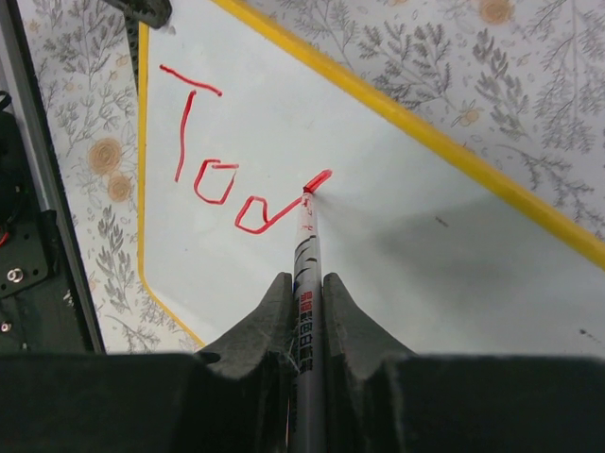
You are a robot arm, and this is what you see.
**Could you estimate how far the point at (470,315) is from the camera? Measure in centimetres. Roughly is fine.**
Approx. 18 centimetres

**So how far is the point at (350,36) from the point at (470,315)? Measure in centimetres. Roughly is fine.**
Approx. 32 centimetres

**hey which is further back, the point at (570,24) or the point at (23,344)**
The point at (23,344)

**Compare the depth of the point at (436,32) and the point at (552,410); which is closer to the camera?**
The point at (552,410)

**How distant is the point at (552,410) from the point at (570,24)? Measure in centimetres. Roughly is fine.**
Approx. 44 centimetres

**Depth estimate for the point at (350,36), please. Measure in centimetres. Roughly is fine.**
Approx. 40 centimetres

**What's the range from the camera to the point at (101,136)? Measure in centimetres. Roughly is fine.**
Approx. 44 centimetres

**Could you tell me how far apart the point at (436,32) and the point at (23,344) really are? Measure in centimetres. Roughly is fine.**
Approx. 51 centimetres

